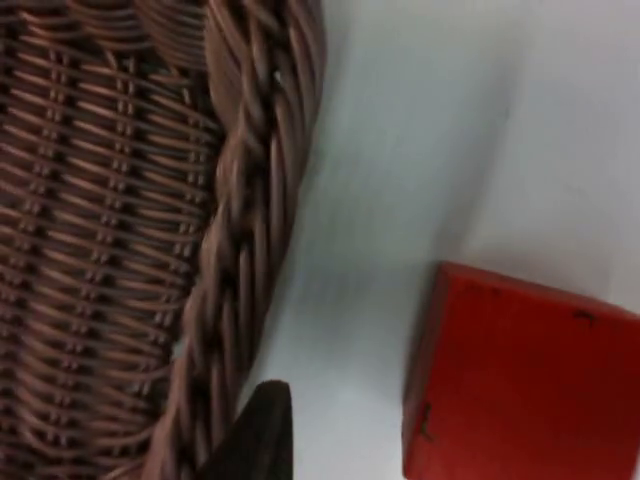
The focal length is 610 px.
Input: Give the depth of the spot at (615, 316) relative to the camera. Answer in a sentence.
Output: The spot at (615, 316) sits about 134 millimeters away.
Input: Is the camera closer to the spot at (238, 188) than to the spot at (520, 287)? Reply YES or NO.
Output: YES.
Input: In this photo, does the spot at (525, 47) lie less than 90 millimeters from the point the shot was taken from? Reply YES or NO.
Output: NO.
